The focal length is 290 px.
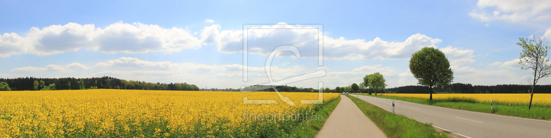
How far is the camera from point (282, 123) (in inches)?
448

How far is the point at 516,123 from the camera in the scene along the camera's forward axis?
13.4 metres

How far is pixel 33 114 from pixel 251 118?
668cm

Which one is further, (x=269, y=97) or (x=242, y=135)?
(x=269, y=97)

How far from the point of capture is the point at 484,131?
35.9 feet

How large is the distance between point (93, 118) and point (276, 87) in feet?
39.0

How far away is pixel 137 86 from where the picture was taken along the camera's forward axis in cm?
6672

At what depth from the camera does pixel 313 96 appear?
31533 millimetres

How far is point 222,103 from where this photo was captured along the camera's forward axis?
13.5 m

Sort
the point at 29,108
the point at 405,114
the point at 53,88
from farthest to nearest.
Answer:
the point at 53,88 > the point at 405,114 > the point at 29,108

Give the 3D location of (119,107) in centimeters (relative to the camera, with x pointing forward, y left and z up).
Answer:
(878, 472, -118)

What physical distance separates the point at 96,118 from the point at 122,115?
20.6 inches

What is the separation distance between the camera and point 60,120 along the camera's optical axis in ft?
21.3

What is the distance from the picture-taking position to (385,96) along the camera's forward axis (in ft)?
254

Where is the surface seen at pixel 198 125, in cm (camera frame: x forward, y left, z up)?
(691, 184, -136)

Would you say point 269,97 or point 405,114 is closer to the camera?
point 269,97

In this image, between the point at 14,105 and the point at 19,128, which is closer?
the point at 19,128

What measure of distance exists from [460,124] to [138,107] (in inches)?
547

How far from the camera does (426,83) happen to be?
4023 centimetres

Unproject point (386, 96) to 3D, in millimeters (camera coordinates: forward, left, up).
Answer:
(75281, -29620, -7365)

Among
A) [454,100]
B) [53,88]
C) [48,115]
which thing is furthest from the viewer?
[53,88]

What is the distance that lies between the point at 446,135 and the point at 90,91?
33980mm

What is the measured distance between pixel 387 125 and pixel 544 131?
221 inches
